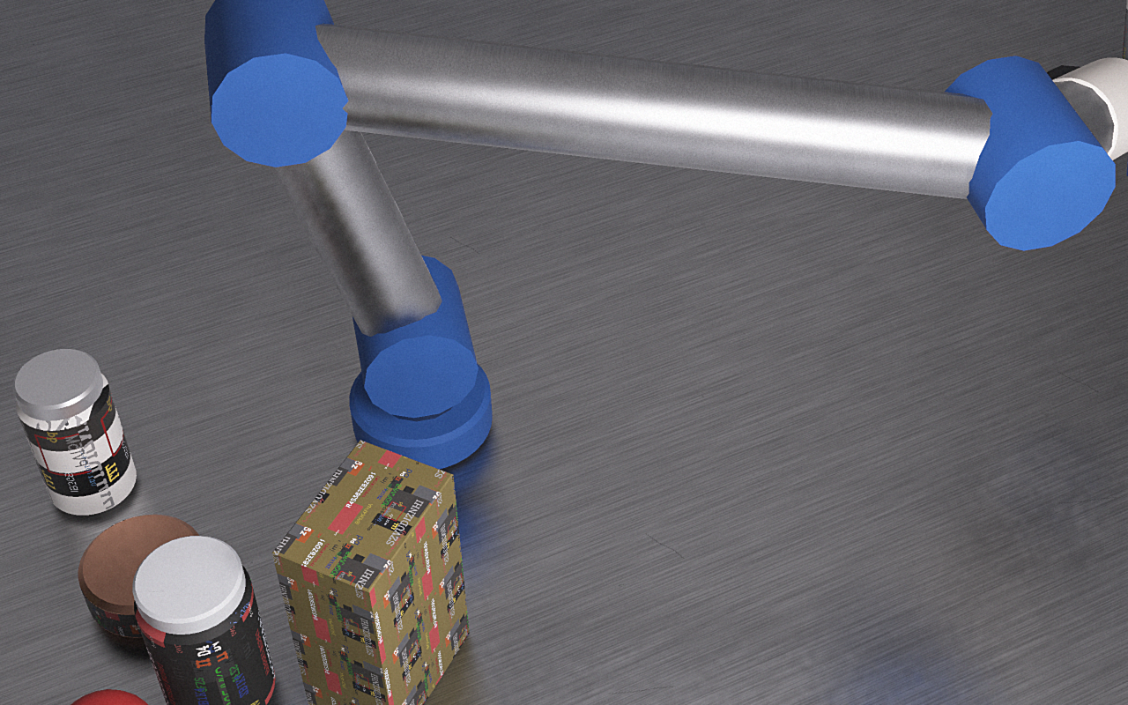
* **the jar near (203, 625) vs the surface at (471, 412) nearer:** the jar near (203, 625)
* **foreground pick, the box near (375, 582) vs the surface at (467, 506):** the box near (375, 582)
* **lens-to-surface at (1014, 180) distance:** 90.1 cm
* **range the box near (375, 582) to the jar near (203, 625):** 11.9 cm
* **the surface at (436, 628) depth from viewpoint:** 99.6 cm
